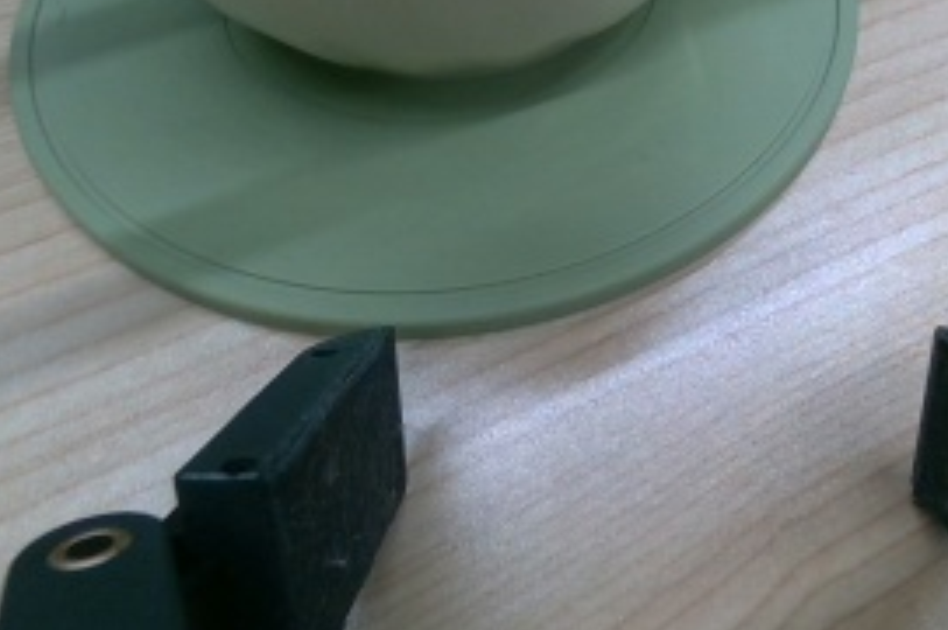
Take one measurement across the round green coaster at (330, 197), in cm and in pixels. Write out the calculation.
True size ≈ 13.9 cm
Opposite edges: (22, 126), (827, 126)
Size in pixels = 827 - 22 = 805 px
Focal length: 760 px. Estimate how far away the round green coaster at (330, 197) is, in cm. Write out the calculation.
Distance = focal length · true size / size in pixels = 760 · 13.9 / 805 = 13.1 cm
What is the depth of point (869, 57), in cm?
14.3
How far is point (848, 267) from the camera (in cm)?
12.0
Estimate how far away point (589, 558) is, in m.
0.099
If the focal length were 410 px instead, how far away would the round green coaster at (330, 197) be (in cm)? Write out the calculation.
Distance = focal length · true size / size in pixels = 410 · 13.9 / 805 = 7.1 cm
